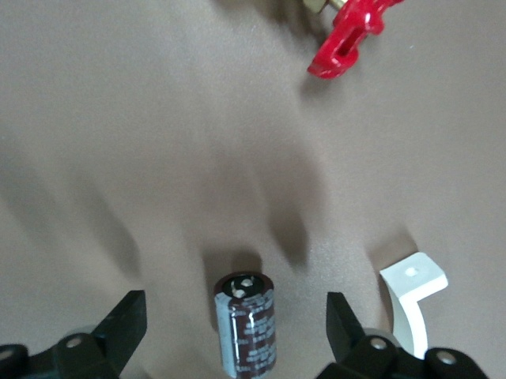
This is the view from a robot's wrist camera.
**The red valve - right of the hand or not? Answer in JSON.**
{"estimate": true}

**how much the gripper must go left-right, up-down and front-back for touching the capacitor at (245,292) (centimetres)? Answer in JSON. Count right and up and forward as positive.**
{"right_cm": 0.6, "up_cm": 1.6, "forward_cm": -1.6}

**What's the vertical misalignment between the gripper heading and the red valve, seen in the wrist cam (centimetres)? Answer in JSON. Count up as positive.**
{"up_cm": 12.4}

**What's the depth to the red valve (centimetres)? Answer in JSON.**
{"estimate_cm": 9.8}

